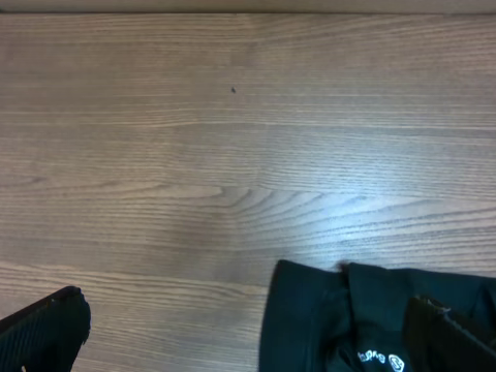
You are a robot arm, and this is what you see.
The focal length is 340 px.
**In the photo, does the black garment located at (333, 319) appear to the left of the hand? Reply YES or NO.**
NO

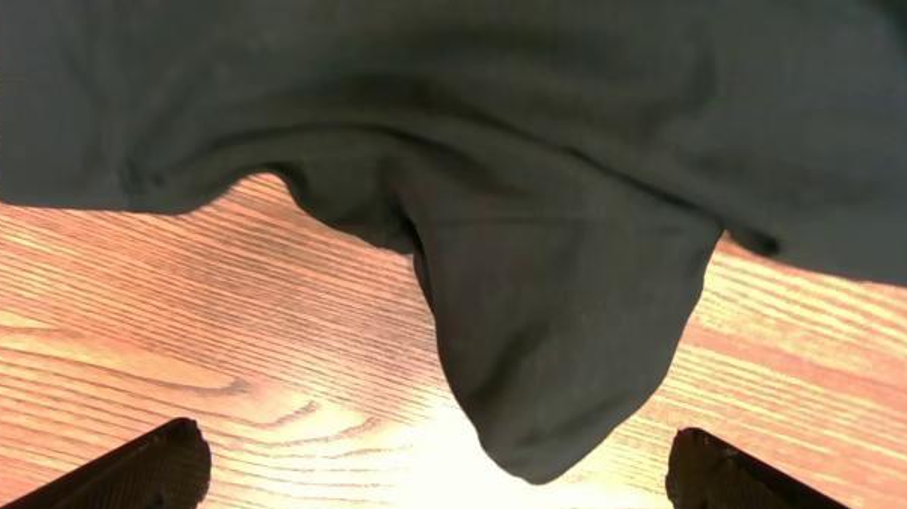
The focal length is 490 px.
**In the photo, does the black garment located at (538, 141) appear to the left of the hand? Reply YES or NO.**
NO

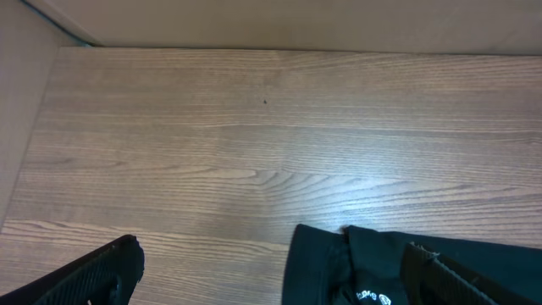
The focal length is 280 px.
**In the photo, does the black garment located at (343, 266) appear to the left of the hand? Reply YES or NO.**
NO

